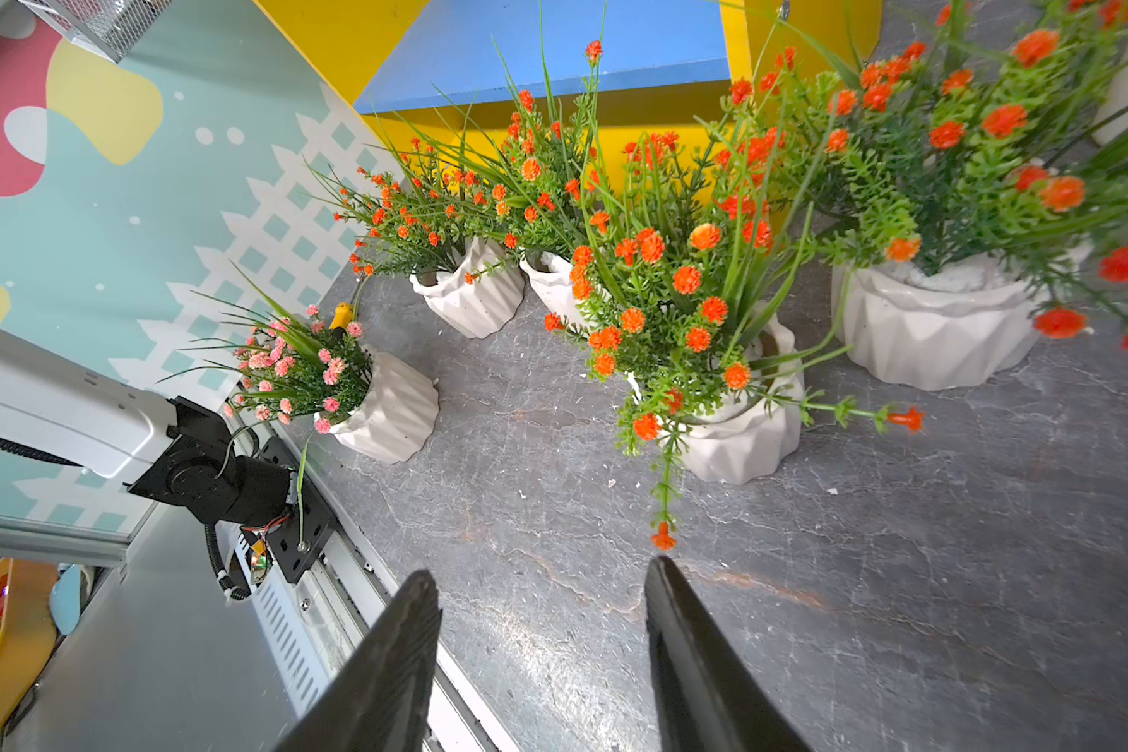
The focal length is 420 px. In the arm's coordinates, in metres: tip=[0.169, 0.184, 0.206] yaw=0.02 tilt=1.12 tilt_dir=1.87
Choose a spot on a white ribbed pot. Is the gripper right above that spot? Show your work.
White ribbed pot: at (552, 280)
Spot straight below the gripper: (707, 640)
Error right in the image ≈ -0.050 m
Error up in the image ≈ 0.208 m
Image right, in the arm's axes = (cos(yaw), sin(yaw)) = (cos(0.02), sin(0.02)) = (1.000, 0.020)
Image up, in the arm's axes = (-sin(yaw), cos(yaw)) = (-0.020, 1.000)
Move = error right × image right + error up × image up = -0.050 × (1.000, 0.020) + 0.208 × (-0.020, 1.000) = (-0.054, 0.207) m
New position = tip + move = (0.169, 0.184) + (-0.054, 0.207) = (0.115, 0.391) m
Length of the move = √((-0.054)² + 0.207²) = 0.214 m
Lined up (within 0.02 m)? 0.214 ≥ 0.02, so no
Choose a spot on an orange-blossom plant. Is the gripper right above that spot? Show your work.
Orange-blossom plant: at (683, 216)
Spot straight below the gripper: (707, 640)
Error right in the image ≈ 0.048 m, after correcting for the viewing angle (in raw pixels, the point is left of the landing spot)
Error up in the image ≈ 0.145 m
Image right, in the arm's axes = (cos(yaw), sin(yaw)) = (cos(0.02), sin(0.02)) = (1.000, 0.020)
Image up, in the arm's axes = (-sin(yaw), cos(yaw)) = (-0.020, 1.000)
Move = error right × image right + error up × image up = 0.048 × (1.000, 0.020) + 0.145 × (-0.020, 1.000) = (0.045, 0.146) m
New position = tip + move = (0.169, 0.184) + (0.045, 0.146) = (0.214, 0.330) m
Length of the move = √(0.045² + 0.146²) = 0.153 m
Lined up (within 0.02 m)? 0.153 ≥ 0.02, so no
